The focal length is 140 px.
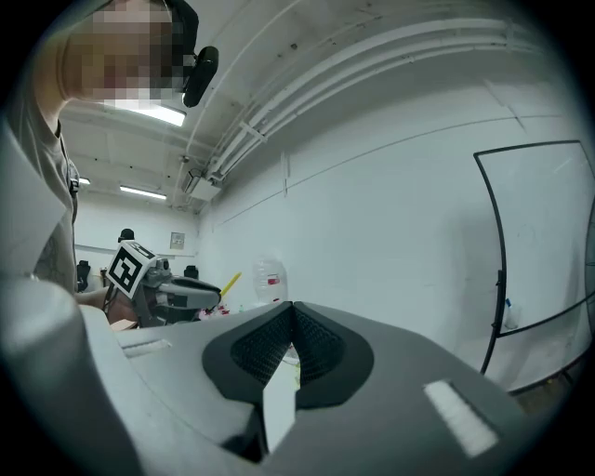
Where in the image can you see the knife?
(231, 283)

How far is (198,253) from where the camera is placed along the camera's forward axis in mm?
3940

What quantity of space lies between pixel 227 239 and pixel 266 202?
1.245m

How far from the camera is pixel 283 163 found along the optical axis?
64.80 inches

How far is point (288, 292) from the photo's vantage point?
1.373m

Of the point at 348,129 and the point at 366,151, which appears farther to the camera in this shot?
the point at 348,129

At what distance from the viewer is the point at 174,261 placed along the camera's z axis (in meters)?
3.622

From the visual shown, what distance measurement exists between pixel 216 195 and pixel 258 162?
1.938 m

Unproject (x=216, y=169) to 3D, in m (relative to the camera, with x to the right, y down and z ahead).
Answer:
(-1.263, -1.024, 1.923)

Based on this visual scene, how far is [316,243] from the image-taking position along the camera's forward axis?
48.45 inches

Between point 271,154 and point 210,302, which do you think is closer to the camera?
point 210,302

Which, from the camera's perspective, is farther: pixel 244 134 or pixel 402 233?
pixel 244 134

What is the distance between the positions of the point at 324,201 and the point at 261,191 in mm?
1058

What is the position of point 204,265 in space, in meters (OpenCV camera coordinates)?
(-2.461, 0.827, 3.354)

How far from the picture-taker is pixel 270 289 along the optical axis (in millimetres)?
1311

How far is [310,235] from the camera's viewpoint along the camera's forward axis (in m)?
1.277

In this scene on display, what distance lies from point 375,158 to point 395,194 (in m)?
0.352

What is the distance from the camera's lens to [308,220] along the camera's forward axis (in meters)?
1.320
